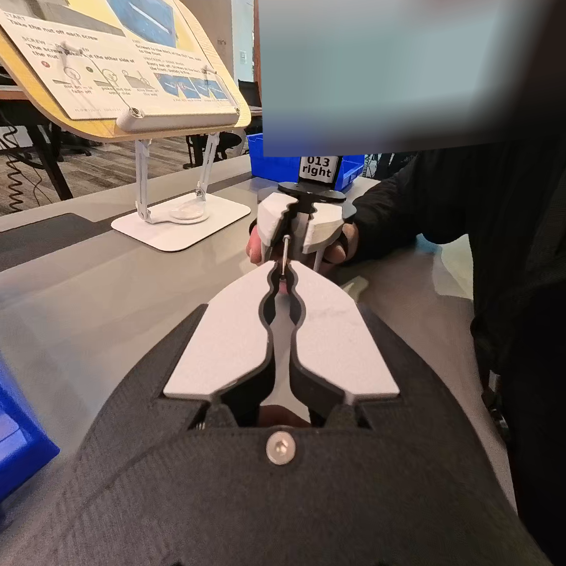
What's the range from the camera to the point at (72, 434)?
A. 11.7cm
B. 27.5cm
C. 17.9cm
C.
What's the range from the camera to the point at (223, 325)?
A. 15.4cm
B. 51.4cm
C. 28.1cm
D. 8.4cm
D.
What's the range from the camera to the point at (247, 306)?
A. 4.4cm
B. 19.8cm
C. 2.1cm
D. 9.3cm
D.
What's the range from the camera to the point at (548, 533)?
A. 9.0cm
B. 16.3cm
B.
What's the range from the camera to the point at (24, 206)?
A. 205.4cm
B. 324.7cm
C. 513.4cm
A.
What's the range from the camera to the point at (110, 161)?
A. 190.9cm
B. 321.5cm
B.
